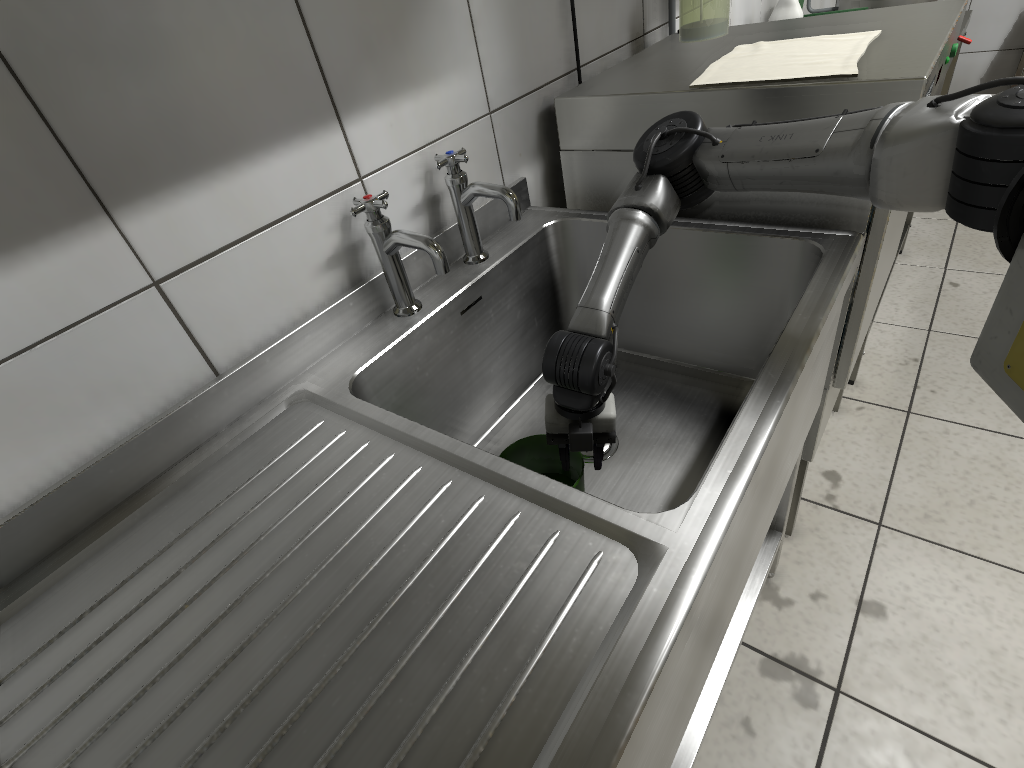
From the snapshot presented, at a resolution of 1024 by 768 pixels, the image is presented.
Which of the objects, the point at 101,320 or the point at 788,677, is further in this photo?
the point at 788,677

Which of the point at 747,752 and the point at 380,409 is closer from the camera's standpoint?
the point at 380,409

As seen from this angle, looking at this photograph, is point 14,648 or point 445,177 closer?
point 14,648

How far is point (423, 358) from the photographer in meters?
0.849

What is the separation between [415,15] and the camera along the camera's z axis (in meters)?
0.800

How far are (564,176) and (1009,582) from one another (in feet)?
4.466

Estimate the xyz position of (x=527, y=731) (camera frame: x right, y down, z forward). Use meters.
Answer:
(0.011, 0.241, 0.370)

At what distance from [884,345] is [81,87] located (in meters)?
2.225

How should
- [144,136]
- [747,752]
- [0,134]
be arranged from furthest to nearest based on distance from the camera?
[747,752] > [144,136] > [0,134]

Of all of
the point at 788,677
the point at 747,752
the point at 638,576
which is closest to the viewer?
the point at 638,576

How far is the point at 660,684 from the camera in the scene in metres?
0.388

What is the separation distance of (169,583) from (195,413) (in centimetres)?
22.3

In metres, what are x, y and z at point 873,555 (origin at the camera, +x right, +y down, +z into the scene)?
(0.897, 0.426, 1.324)

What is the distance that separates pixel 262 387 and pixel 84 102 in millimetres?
361

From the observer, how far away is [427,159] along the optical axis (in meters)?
0.886

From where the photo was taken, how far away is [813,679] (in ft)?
3.751

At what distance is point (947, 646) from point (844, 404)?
77.3 centimetres

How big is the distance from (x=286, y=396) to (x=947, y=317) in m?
2.267

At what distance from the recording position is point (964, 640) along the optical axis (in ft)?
3.755

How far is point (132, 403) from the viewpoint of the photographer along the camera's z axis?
24.65 inches

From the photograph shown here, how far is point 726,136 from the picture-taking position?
66.8 centimetres

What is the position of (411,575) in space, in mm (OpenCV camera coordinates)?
(-91, 173, 482)

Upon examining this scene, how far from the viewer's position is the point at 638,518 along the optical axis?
0.478 m
